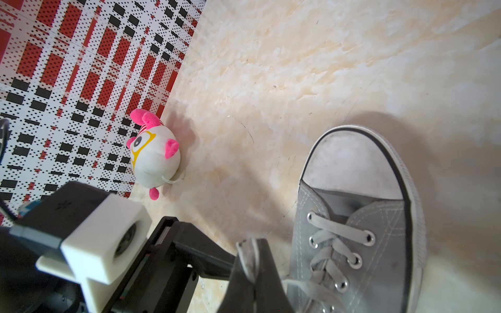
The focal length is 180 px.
Scanning the image right to left, which of the grey sneaker or the pink-and-white plush toy would the arm reach last? the pink-and-white plush toy
If you cut the picture in two and binned the half without the grey sneaker, which half, left or right, did you bin? left
Which way does the pink-and-white plush toy travel if it's shoved outward, away from the photo's middle, right or left? left
If a depth map placed the grey sneaker at the distance where the pink-and-white plush toy really is, would the mapped distance for the grey sneaker be too low or too high? too high
With depth measured from the camera, does `depth(the pink-and-white plush toy) < depth(the grey sneaker)` hold? no
A horizontal line sweeps down the photo from the top edge. Which of the pink-and-white plush toy or the grey sneaker does it touch first? the pink-and-white plush toy
